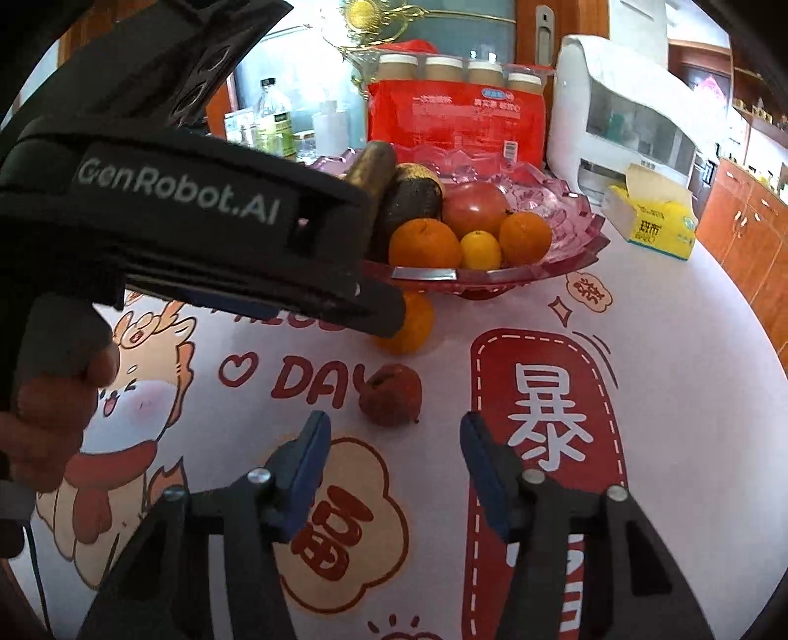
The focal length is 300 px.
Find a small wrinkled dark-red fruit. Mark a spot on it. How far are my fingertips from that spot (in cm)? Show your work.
Where the fingertips would meet: pixel (397, 422), depth ~ 12.9 cm
Small wrinkled dark-red fruit: pixel (392, 401), depth ~ 13.9 cm
Forward = object depth - fingertip depth = 13.9 - 12.9 = 1.0 cm
Right of the fingertips ~ -0.2 cm
Down from the fingertips ~ -0.7 cm
Straight-line distance = sqrt(forward**2 + right**2 + down**2) = sqrt(1.0**2 + (-0.2)**2 + (-0.7)**2) = 1.2 cm
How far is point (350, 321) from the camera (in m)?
0.095
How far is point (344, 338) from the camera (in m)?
0.196
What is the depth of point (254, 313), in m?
0.155
